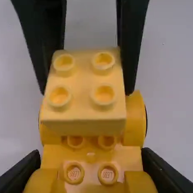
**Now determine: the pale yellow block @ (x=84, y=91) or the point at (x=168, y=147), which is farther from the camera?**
point at (x=168, y=147)

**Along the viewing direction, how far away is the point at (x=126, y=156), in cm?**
8.0

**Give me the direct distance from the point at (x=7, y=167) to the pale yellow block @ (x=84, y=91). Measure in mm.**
78

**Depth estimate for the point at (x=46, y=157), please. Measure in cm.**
8.0

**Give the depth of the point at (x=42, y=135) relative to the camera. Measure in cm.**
8.3

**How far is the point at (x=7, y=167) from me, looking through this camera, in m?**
0.099

